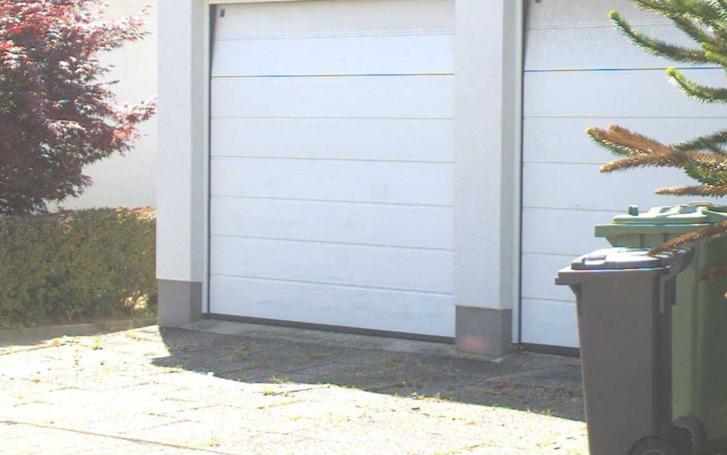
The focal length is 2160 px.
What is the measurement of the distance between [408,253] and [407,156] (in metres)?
0.59

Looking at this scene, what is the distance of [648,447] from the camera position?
28.6 feet

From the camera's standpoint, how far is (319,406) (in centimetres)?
1112

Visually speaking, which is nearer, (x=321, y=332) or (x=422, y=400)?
(x=422, y=400)

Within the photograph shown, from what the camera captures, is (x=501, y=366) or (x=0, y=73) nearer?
(x=501, y=366)

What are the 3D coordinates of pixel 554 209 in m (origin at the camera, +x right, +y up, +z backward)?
(1.10, 0.10, -12.46)

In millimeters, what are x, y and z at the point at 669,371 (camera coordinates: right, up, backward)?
(1208, -564, -8545)

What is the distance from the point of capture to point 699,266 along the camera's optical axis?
8.58m

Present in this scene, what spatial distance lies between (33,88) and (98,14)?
4416 mm

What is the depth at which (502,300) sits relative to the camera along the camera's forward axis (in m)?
12.6

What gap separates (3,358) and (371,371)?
2.46 meters

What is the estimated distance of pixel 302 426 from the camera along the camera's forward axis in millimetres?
10590

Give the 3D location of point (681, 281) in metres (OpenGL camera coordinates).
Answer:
(1.27, -0.21, -8.59)

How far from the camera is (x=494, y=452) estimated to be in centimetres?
977

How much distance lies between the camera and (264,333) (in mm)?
14053

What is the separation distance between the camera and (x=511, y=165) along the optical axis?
41.2ft

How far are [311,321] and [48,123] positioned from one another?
430 cm

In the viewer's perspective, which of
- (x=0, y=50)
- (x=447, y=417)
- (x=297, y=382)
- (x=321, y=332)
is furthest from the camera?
(x=0, y=50)

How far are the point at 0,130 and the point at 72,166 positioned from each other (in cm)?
84

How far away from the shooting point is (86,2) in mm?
18211

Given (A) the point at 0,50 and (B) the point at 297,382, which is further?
(A) the point at 0,50

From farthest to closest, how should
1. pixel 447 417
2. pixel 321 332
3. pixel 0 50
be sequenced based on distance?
pixel 0 50, pixel 321 332, pixel 447 417

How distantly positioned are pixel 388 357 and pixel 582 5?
239 centimetres
